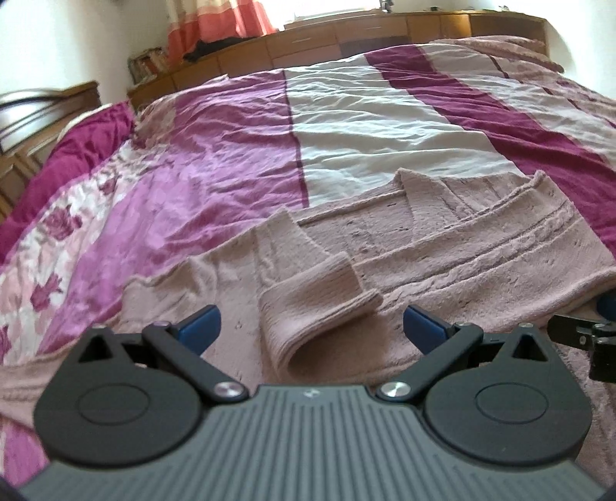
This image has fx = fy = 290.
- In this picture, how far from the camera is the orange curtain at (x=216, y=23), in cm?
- 171.3 centimeters
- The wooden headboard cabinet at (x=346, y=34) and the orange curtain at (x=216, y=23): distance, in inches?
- 41.1 inches
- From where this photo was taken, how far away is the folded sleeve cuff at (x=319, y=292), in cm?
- 21.5 centimeters
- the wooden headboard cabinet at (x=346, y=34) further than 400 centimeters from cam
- No
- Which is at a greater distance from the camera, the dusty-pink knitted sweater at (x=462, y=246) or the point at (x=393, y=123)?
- The point at (x=393, y=123)
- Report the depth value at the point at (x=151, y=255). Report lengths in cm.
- 33.0 centimeters
